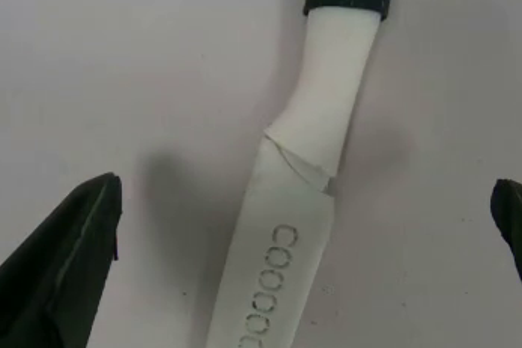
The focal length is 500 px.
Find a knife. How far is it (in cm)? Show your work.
Location: (283, 226)
Endpoints: (249, 183), (333, 207)
Size in the image = √((333 − 249)² + (207 − 183)²) = 87 px
Real size ≈ 2.9 cm
Depth = focal length × real size ÷ size in the image = 500 × 2.9 ÷ 87 = 16.7 cm
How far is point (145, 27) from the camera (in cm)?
16.7
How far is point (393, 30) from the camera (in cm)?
15.5
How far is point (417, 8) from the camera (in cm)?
15.2
